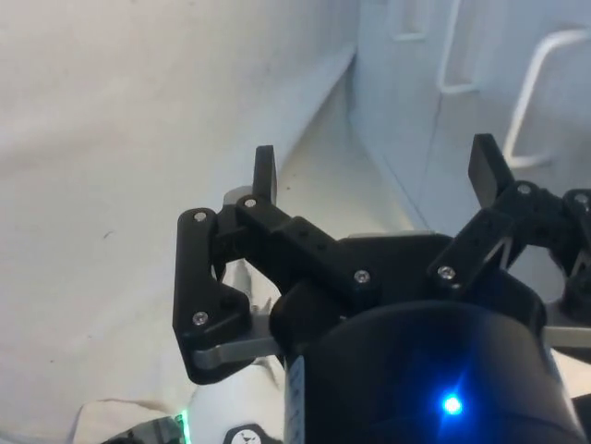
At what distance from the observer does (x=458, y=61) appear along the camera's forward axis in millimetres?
343

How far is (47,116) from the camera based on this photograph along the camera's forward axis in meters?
0.504

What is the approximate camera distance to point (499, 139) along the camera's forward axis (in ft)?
1.042

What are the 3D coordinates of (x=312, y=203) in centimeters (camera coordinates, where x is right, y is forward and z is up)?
(1.8, 64.4, 3.4)

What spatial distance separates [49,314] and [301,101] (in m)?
0.391

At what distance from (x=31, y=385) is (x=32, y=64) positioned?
452 mm

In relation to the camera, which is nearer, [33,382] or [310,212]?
[310,212]

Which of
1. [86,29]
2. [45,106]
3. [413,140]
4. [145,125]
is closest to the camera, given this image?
[413,140]

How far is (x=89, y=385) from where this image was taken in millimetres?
766

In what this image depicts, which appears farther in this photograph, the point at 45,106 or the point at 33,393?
the point at 33,393

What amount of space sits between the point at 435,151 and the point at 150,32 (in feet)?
0.857

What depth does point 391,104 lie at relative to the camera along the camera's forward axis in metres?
0.465

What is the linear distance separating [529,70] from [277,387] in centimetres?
62.1

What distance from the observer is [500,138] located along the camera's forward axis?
0.316m

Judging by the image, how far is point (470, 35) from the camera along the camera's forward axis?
12.93 inches

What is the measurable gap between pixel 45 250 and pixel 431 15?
0.453 metres

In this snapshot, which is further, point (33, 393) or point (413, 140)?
point (33, 393)

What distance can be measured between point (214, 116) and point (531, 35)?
1.082ft

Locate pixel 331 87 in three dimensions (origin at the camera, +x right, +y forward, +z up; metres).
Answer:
(0.033, 0.533, 0.137)

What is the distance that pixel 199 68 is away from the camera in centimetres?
50.9

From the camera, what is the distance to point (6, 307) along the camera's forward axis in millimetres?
643

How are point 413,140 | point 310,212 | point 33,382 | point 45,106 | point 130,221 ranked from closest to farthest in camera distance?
point 413,140
point 45,106
point 130,221
point 310,212
point 33,382

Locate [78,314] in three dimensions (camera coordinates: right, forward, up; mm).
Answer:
(-261, 677, -99)
